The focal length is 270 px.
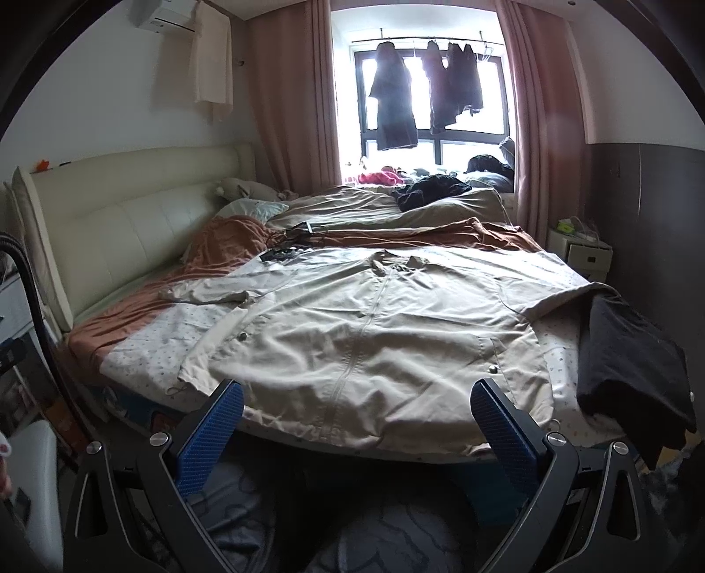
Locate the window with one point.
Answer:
[423, 84]

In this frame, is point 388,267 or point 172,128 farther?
point 172,128

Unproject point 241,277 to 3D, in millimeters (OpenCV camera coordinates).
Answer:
(-410, -93, 908)

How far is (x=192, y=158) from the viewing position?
1.27 metres

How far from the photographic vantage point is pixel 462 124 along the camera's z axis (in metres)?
2.18

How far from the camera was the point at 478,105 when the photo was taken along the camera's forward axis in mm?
1567

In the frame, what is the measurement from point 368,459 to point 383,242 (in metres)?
0.91

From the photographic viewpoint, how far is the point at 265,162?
1.84m

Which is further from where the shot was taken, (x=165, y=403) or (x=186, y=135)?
(x=186, y=135)

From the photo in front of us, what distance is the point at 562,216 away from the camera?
1.43m

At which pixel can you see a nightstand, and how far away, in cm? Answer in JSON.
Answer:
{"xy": [582, 251], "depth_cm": 121.3}

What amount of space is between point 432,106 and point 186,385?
2364 mm

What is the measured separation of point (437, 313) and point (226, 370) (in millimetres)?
442

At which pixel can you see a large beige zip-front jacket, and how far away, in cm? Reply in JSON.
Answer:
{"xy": [375, 335], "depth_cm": 48.6}

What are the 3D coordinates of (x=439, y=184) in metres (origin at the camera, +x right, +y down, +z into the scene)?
(0.497, -0.714, 1.467)

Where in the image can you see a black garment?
(630, 375)

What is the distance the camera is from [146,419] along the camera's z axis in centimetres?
46.8

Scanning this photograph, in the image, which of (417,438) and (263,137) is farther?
(263,137)

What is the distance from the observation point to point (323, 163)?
1755 mm

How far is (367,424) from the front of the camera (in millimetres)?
327

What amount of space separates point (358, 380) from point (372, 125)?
280.4 cm
